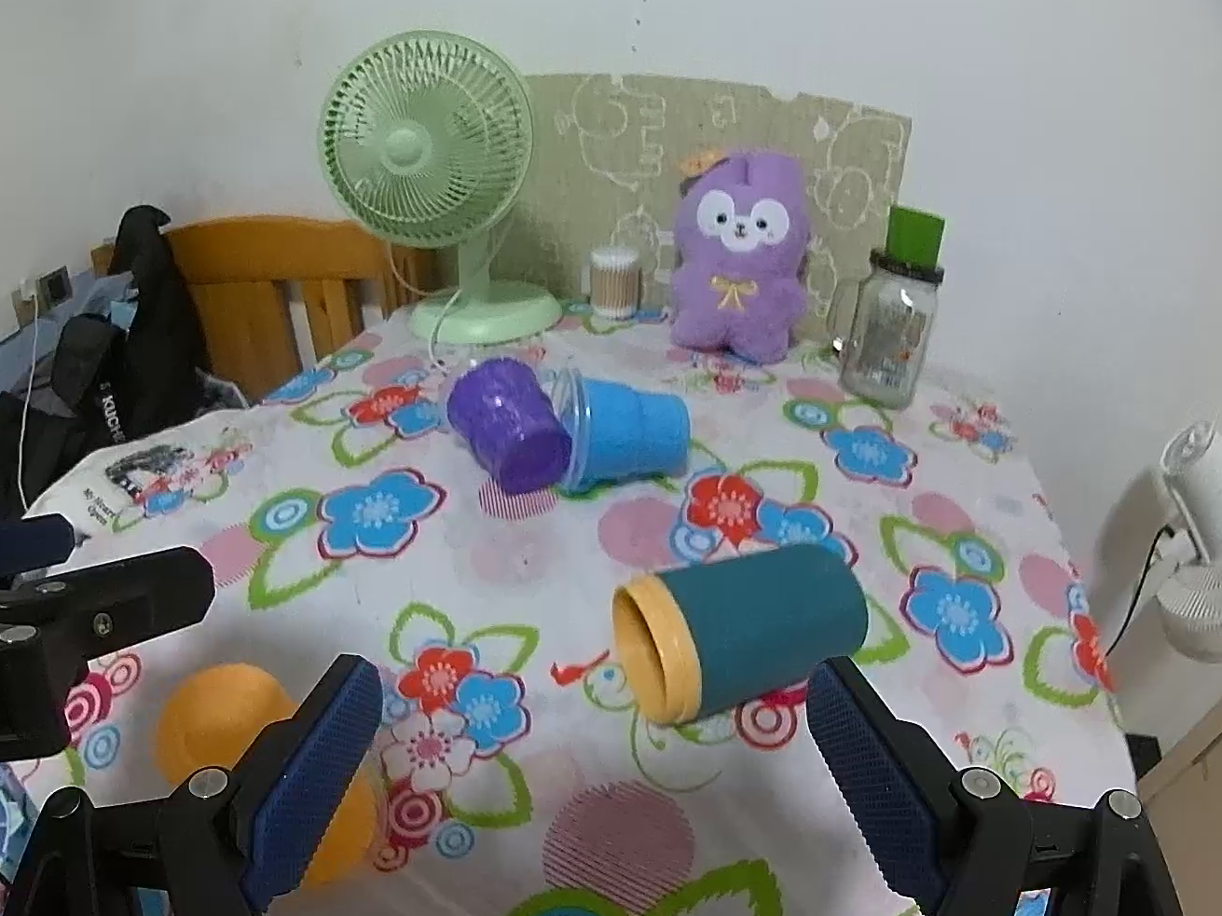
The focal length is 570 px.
Input: Compare the true physical dimensions of the purple cup seen at (501, 412) and the purple plush toy. Which is smaller?
Output: The purple cup.
Input: What horizontal direction, left or right, takes the purple plush toy to the purple cup seen at (501, 412) in this picture?
Output: Left.
Input: To bring the purple plush toy over to the purple cup seen at (501, 412), does the robot need to move it down or up in the image?
Output: Down.
Input: To drag the purple plush toy across to the blue cup seen at (625, 433), does it go up or down in the image?
Output: Down.
